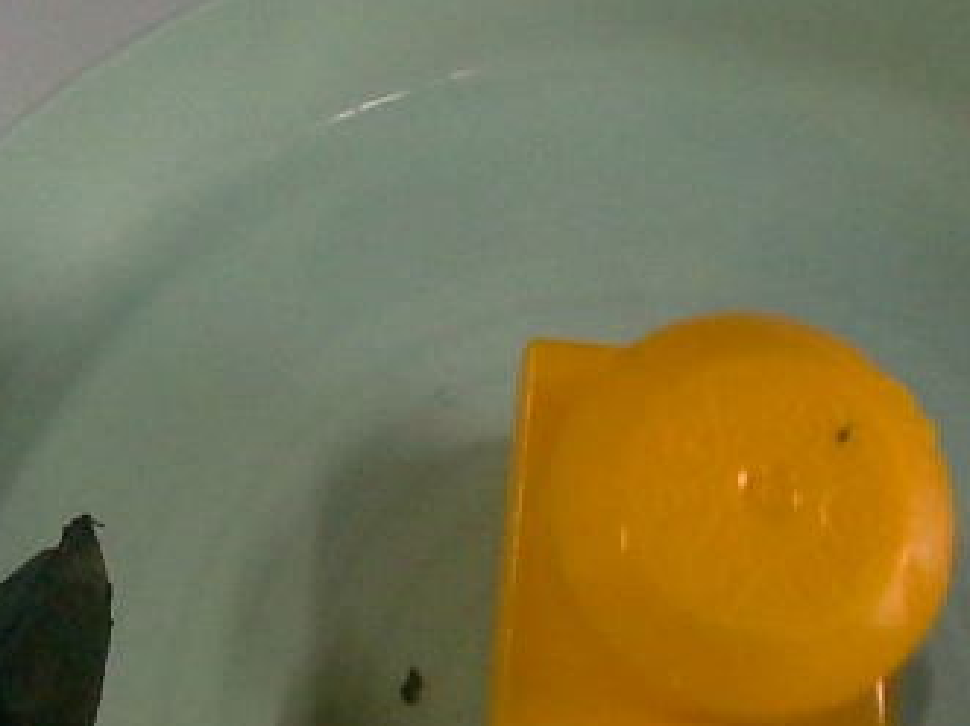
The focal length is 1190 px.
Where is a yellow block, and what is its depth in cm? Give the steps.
Location: (707, 686)
Edges: (493, 658), (906, 658)
Size in the image = 906 - 493 = 413 px
Actual size ≈ 2.8 cm
Depth = focal length · actual size / size in the image = 1190 · 2.8 / 413 = 8.1 cm
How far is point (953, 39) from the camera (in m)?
0.13
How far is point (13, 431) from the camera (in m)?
0.12
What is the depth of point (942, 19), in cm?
13.3
